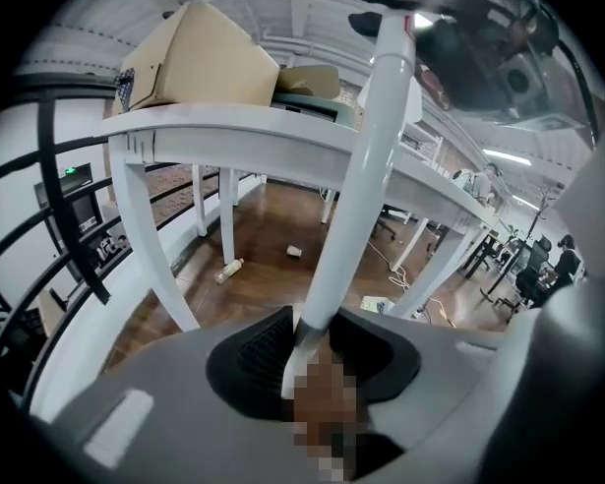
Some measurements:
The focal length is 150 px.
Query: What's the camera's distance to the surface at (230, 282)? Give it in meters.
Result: 0.832
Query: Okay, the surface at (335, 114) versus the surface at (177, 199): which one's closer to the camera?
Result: surface at (335, 114)
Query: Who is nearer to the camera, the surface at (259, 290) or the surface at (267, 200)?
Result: surface at (259, 290)
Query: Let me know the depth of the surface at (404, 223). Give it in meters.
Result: 2.900
